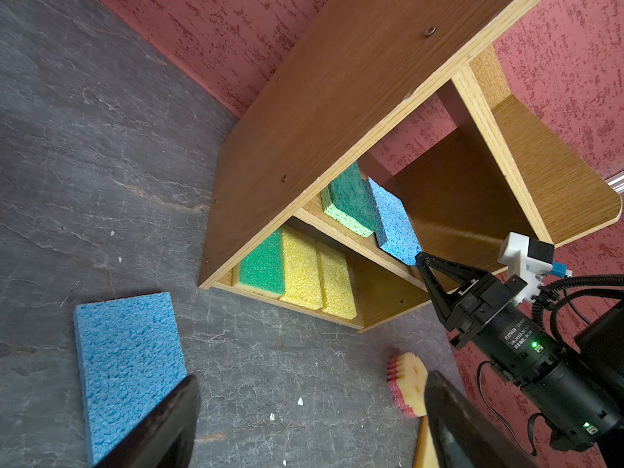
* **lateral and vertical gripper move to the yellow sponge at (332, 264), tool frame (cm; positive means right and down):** 4, 18
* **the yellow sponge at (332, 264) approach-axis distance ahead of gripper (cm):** 36
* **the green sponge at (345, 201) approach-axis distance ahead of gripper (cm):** 20
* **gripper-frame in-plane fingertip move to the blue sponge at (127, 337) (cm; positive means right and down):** -16, 10
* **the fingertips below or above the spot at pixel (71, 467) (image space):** above
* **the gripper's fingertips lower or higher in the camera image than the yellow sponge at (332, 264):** lower
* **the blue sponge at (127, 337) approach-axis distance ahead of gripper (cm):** 12
